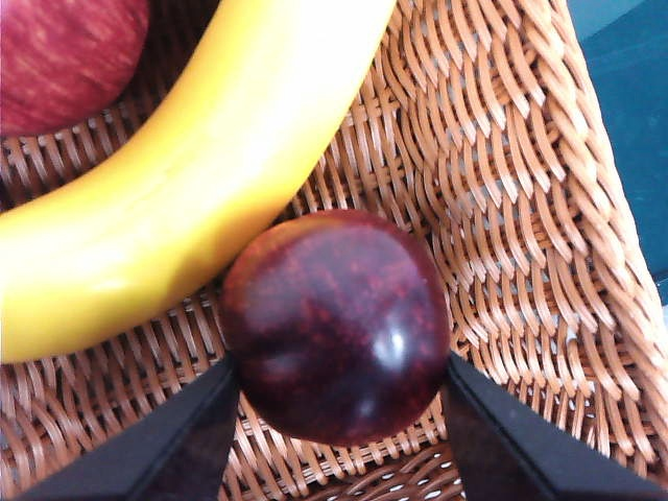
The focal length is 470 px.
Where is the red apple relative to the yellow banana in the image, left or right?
left
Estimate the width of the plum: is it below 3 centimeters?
no
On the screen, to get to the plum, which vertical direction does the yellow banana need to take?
down
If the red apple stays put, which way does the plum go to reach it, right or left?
left
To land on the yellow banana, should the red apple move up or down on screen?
down
